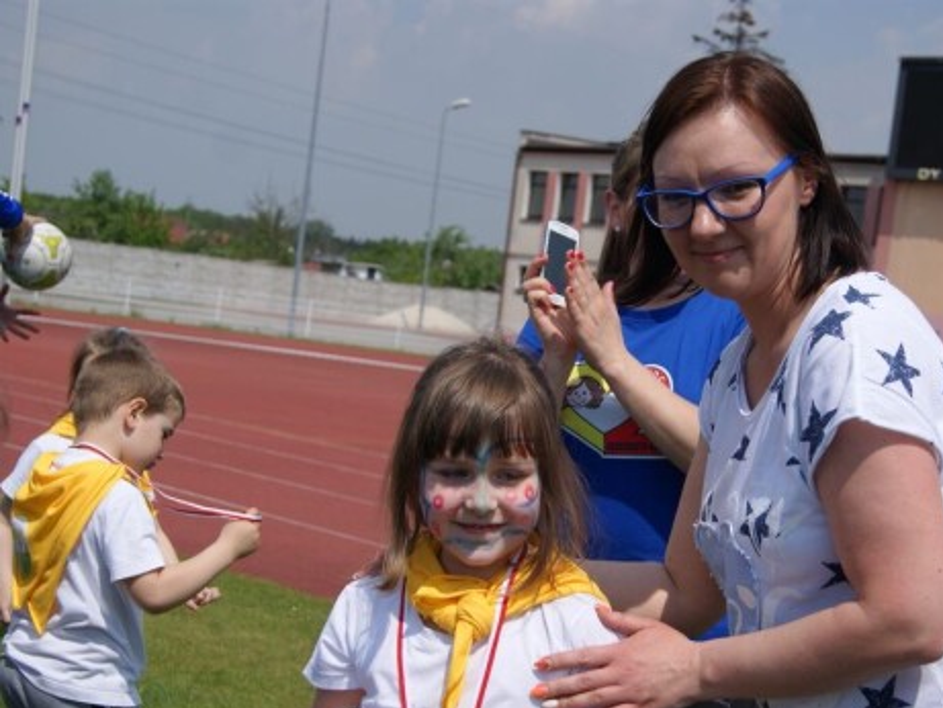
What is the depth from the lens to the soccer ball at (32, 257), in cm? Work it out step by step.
Edge pixels: (0, 255), (73, 255)
Real size across the line of sight: about 22.1 cm
Size in pixels = 73 - 0 = 73 px
Focal length: about 1460 px
Depth = focal length * real size / size in pixels = 1460 * 22.1 / 73 = 442.0 cm
